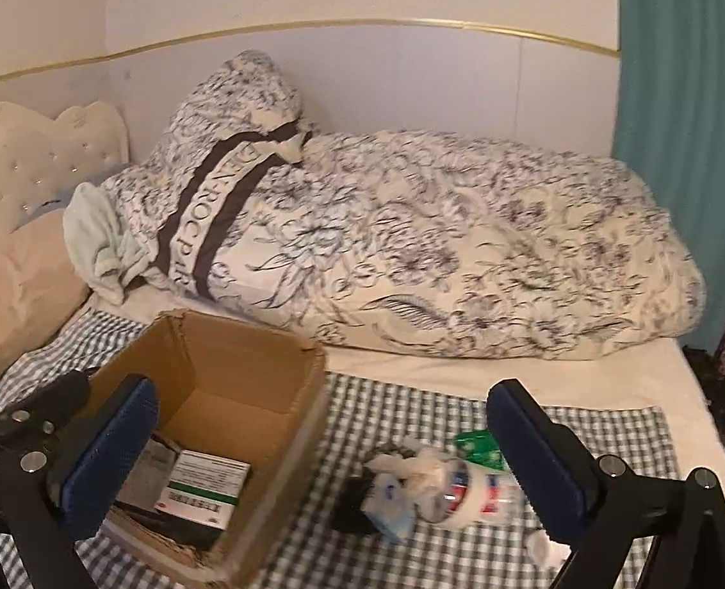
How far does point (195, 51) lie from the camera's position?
1.21 m

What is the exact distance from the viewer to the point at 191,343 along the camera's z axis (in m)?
0.50

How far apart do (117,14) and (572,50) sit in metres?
1.84

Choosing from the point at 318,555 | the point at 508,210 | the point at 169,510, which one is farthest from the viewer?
the point at 508,210

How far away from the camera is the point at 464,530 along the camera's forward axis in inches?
15.12

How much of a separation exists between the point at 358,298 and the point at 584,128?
96.4 cm

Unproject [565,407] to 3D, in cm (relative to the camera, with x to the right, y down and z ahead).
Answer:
(30.3, 17.0, 51.8)

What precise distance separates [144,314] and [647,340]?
99.0 cm

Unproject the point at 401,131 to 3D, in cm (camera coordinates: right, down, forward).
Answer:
(9.7, -37.9, 87.4)

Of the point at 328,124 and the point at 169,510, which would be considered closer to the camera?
the point at 169,510

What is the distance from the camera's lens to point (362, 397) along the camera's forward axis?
56.5 centimetres

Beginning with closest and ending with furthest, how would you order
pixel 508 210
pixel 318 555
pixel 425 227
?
1. pixel 318 555
2. pixel 425 227
3. pixel 508 210

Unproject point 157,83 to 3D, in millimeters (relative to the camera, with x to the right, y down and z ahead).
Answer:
(-848, -878, 1322)

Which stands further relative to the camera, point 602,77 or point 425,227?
point 602,77

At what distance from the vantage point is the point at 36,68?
0.97 m

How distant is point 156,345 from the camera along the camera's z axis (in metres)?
0.46

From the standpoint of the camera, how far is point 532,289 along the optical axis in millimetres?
603

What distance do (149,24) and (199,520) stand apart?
5.779 feet

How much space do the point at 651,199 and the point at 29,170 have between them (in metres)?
1.99

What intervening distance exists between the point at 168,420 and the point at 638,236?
2.875ft

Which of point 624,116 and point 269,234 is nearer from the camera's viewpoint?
point 269,234

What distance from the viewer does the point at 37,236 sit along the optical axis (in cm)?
67.8

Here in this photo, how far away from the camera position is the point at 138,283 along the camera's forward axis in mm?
807
